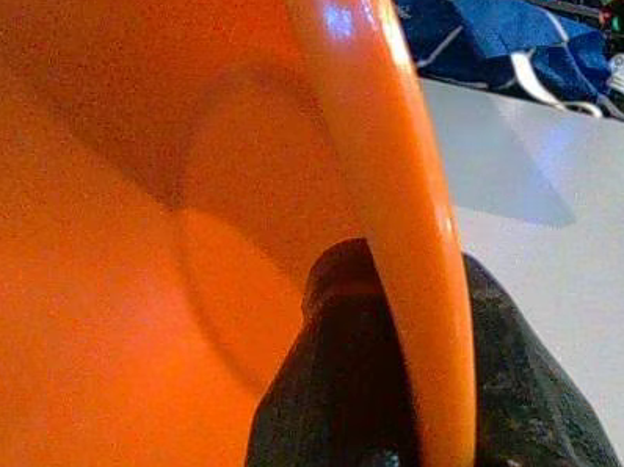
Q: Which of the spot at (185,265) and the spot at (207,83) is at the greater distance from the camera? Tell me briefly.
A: The spot at (185,265), by depth.
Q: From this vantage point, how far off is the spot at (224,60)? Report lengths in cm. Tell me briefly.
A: Roughly 14.0 cm from the viewpoint.
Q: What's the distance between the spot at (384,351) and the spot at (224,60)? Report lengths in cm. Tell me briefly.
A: It's about 9.5 cm.
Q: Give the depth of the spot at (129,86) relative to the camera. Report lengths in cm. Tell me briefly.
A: Somewhere near 16.0 cm.
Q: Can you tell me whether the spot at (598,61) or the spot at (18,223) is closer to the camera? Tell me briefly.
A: It looks like the spot at (18,223) is nearer.
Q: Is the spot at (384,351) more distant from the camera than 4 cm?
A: Yes
